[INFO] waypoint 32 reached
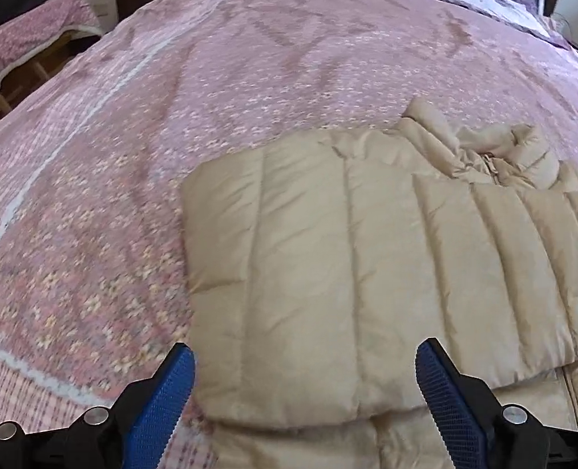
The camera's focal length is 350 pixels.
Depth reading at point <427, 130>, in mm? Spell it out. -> Two hundred eighty-nine millimetres.
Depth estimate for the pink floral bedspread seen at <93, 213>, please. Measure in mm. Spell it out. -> Two hundred forty-seven millimetres.
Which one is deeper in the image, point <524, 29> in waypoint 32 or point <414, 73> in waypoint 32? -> Point <524, 29> in waypoint 32.
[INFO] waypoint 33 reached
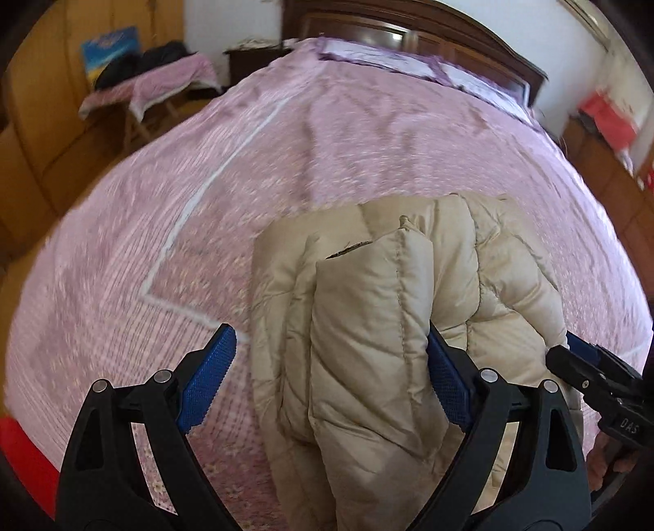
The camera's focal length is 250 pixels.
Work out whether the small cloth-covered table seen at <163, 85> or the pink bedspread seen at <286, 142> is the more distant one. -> The small cloth-covered table.
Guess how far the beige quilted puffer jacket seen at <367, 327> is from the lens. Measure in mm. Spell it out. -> Ninety-seven millimetres.
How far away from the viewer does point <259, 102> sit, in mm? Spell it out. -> Five hundred seven millimetres.
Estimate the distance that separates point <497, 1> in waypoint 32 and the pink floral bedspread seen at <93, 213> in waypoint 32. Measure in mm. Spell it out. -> One thousand seven hundred forty-three millimetres.
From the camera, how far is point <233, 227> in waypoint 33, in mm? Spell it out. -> Two hundred fifty-five millimetres.
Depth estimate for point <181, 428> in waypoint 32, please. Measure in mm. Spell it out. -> One hundred fifty millimetres.
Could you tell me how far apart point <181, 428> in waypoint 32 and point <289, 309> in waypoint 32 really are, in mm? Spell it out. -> Eighty-five millimetres.
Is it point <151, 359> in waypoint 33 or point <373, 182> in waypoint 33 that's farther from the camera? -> Point <373, 182> in waypoint 33.
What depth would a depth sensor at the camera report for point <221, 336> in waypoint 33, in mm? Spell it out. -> Ninety-seven millimetres.
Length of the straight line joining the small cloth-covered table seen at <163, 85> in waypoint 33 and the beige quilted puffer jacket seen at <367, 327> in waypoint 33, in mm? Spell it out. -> One thousand four hundred thirty-seven millimetres.
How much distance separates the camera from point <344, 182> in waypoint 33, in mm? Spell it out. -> Three hundred twenty-one millimetres.
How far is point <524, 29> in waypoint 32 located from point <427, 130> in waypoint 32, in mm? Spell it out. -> One thousand three hundred fifty-nine millimetres.
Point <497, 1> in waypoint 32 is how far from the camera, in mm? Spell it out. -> One thousand one hundred two millimetres.
